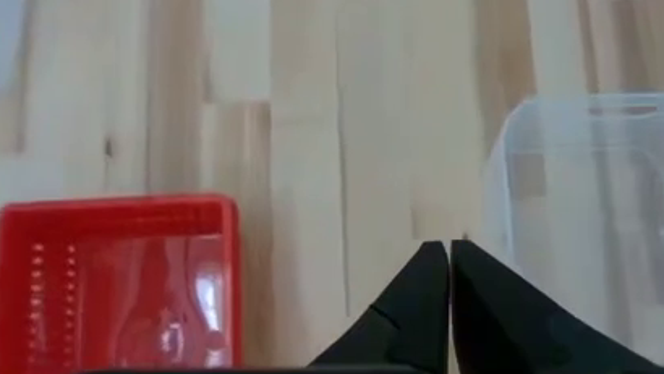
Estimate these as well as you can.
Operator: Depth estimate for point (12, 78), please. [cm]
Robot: I'd estimate 36.5 cm.
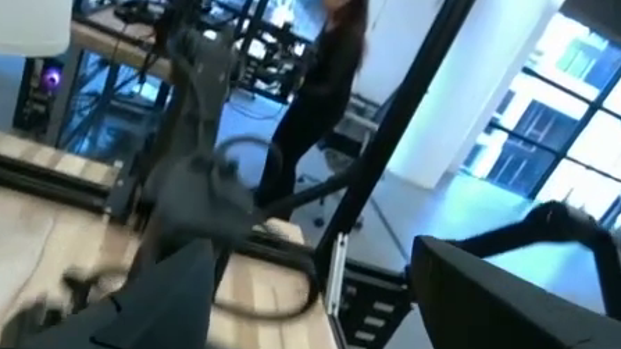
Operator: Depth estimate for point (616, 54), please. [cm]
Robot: I'd estimate 487.1 cm.
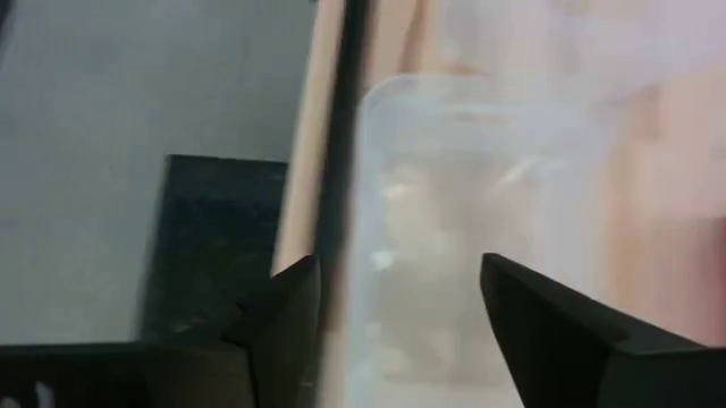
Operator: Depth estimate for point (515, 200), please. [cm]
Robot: I'd estimate 27.9 cm.
